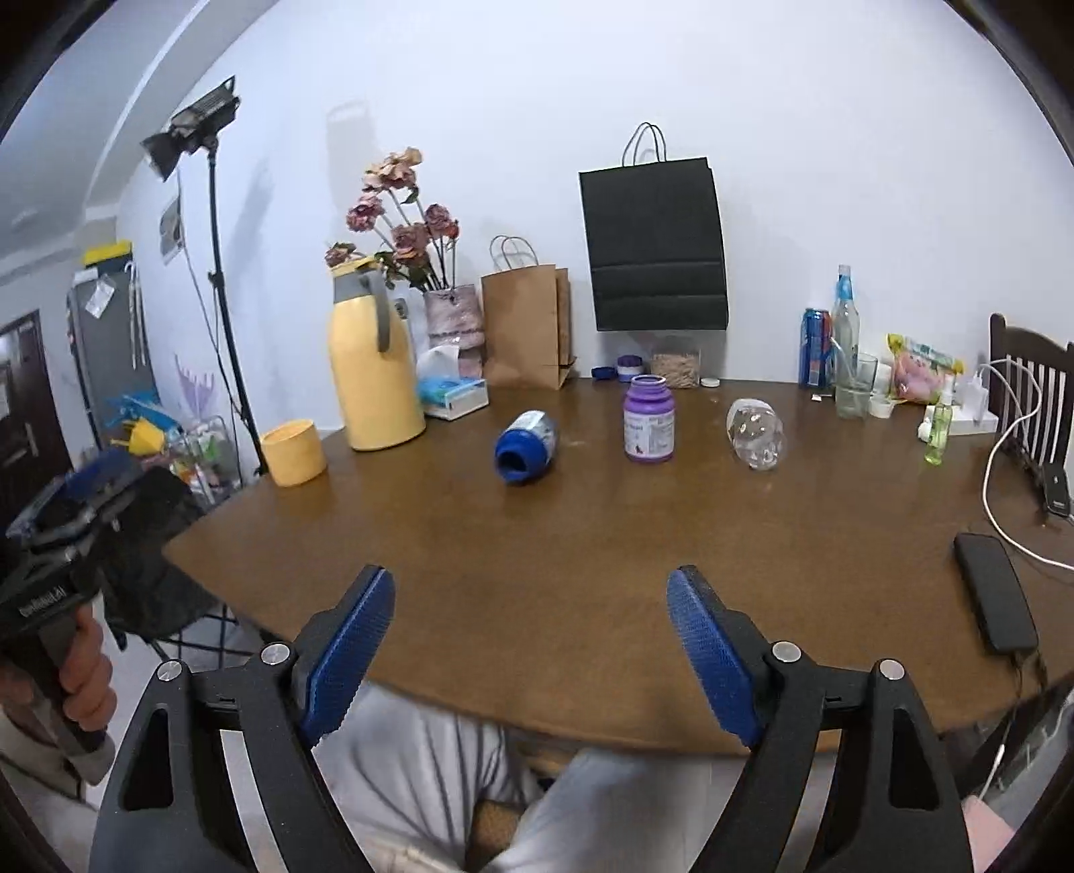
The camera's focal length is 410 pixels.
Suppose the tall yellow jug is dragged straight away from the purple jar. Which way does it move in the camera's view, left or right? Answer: Left.
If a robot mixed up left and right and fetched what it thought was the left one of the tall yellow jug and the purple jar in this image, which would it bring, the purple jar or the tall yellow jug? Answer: The purple jar.
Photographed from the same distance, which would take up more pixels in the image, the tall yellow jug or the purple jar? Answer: The tall yellow jug.
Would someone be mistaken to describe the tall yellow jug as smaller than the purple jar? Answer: Yes.
